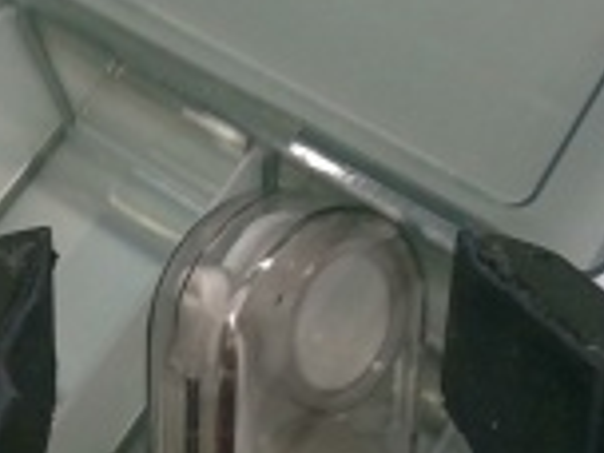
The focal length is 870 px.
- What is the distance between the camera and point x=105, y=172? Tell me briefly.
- 171 mm, roughly.
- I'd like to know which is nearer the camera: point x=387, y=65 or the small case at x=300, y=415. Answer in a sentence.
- I'd say the small case at x=300, y=415.
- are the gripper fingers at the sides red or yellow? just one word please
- black
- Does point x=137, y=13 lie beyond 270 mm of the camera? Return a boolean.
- False
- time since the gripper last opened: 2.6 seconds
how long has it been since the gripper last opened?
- it's been 2.6 seconds since the gripper last opened.
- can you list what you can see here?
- a clear rounded plastic item, two dark gripper fingers, and some pale grey-green surfaces with clear plastic edges.
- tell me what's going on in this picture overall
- a see-through plastic item with a rounded top is sitting between two dark gripper fingers. behind it are pale grey-green surfaces and what look like clear plastic walls or dividers. the picture is pretty blurry.
